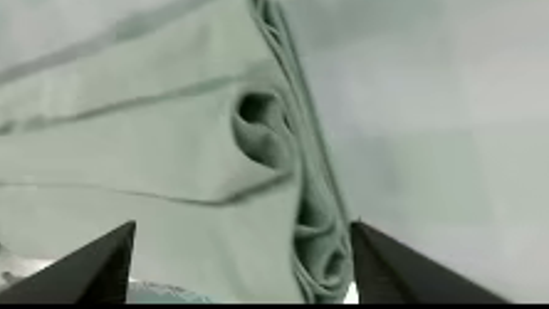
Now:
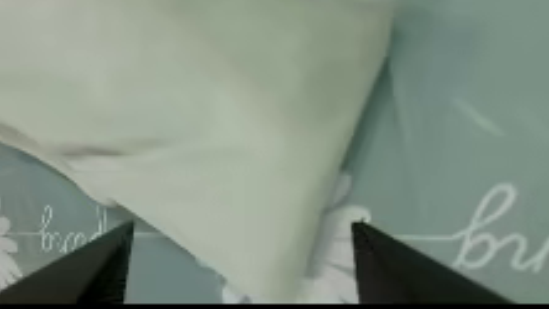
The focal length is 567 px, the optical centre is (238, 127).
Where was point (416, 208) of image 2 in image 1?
out of view
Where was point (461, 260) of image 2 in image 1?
out of view
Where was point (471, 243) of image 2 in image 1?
out of view
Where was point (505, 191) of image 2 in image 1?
out of view
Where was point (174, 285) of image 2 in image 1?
out of view
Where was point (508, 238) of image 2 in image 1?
out of view
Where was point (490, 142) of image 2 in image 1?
out of view
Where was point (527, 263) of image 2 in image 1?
out of view
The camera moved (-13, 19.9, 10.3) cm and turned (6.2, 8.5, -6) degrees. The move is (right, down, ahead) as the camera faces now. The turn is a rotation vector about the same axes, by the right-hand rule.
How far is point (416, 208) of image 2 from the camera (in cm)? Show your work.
Match in image 1: out of view, so can't triangulate
Depth ≈ 24.8 cm
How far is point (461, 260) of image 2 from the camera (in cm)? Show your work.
Match in image 1: out of view, so can't triangulate
Depth ≈ 24.0 cm
